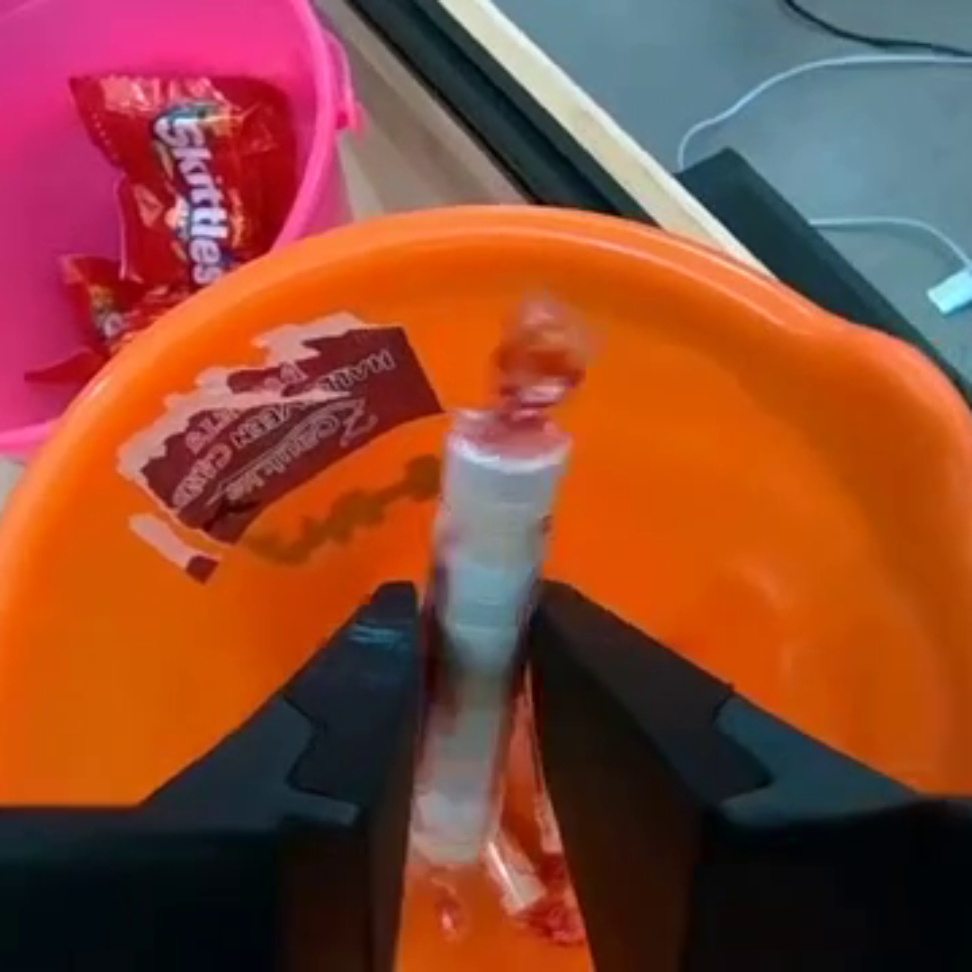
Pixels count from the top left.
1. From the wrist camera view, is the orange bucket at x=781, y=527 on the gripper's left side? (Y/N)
N
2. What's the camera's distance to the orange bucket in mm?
Around 157 mm.
